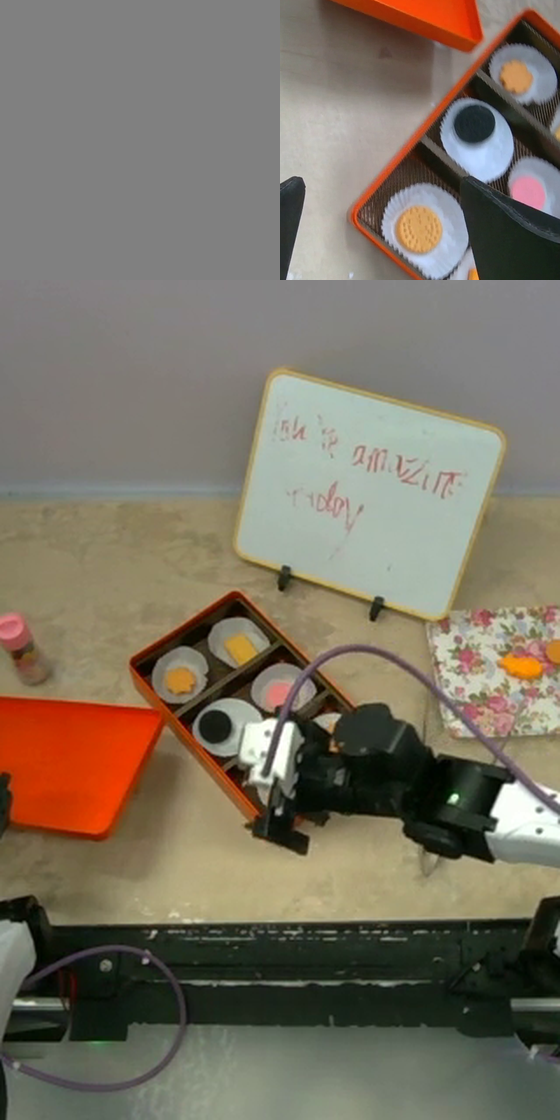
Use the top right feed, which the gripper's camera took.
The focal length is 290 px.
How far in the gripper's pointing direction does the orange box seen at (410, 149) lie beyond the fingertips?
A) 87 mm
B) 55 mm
A) 87 mm
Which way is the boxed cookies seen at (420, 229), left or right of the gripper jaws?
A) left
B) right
B) right
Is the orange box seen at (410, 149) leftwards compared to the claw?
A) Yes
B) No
B) No
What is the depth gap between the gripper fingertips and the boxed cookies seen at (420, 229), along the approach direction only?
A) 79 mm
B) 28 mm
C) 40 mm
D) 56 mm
C) 40 mm
